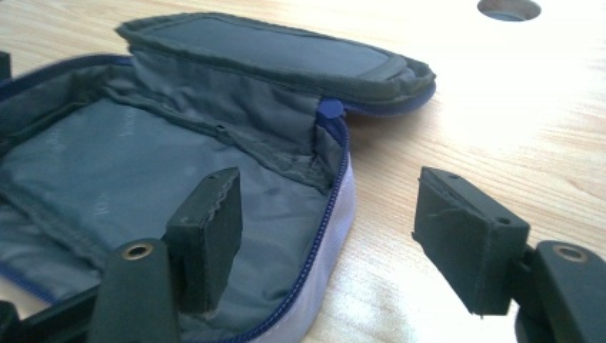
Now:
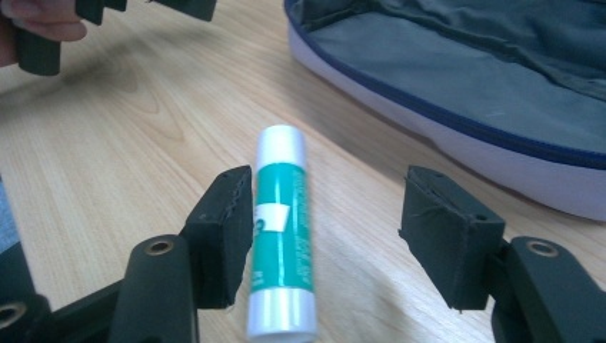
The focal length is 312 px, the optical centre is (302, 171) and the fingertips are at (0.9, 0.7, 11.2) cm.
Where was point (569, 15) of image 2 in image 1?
[258, 94]
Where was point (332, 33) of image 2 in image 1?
[43, 144]
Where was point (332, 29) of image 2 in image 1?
[44, 137]
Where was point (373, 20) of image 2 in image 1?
[100, 113]
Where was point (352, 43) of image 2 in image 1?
[68, 152]
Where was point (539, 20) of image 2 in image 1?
[242, 99]
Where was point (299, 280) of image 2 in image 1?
out of view
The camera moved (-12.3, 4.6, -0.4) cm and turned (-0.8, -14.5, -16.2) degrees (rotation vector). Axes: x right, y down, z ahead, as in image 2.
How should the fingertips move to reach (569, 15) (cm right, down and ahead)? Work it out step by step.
Match in image 1: (258, 94)
Lens distortion: small
Without the rotation = (258, 94) rotated by (0.8, 14.5, 16.2) degrees = (360, 91)
Shift in x = 360 - 569 = -209 px
Pixels from centre = 360 - 302 = 58 px
Depth = (focal length * move right - pixels from centre * move ahead) / shift = (312 * (-12.3) - 58 * (-0.4)) / (-209) = (-3837.6 - (-23.2)) / (-209) = -3814.4 / (-209) = 18.3 cm
Right of the camera = (x - centre x) * depth / focal length = (569 - 302) * 18.3 / 312 = 15.7 cm
Down from the camera = (y - centre y) * depth / focal length = (15 - 171) * 18.3 / 312 = -9.2 cm
Offset = (right, down, depth) - fingertips = (15.7, -9.2, 18.3) - (0.9, 0.7, 11.2) = (14.8, -9.9, 7.1) cm
Between the fingers? no
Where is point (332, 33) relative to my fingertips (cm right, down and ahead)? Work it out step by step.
Match in image 1: (43, 144)
Lens distortion: small
Without the rotation = (43, 144) rotated by (0.8, 14.5, 16.2) degrees = (169, 93)
Shift in x = 169 - 332 = -163 px
Pixels from centre = 169 - 302 = -133 px
Depth = (focal length * move right - pixels from centre * move ahead) / shift = (312 * (-12.3) - (-133) * (-0.4)) / (-163) = (-3837.6 - 53.2) / (-163) = -3890.8 / (-163) = 23.9 cm
Right of the camera = (x - centre x) * depth / focal length = (332 - 302) * 23.9 / 312 = 2.3 cm
Down from the camera = (y - centre y) * depth / focal length = (33 - 171) * 23.9 / 312 = -10.6 cm
Offset = (right, down, depth) - fingertips = (2.3, -10.6, 23.9) - (0.9, 0.7, 11.2) = (1.4, -11.3, 12.7) cm
Between the fingers? no
